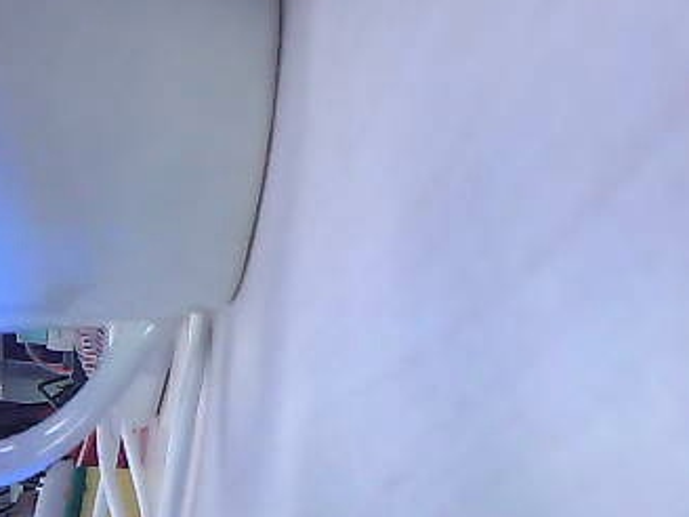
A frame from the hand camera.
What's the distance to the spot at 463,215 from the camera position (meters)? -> Somewhere near 0.074 meters.
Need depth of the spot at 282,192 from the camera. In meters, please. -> 0.160 meters, roughly.
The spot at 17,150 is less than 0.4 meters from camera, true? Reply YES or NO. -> YES
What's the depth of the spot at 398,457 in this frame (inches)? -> 3.2 inches or so.
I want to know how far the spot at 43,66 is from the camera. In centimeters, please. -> Approximately 16.1 centimeters.
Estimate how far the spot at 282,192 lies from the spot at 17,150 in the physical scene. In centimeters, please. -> Somewhere around 4.4 centimeters.
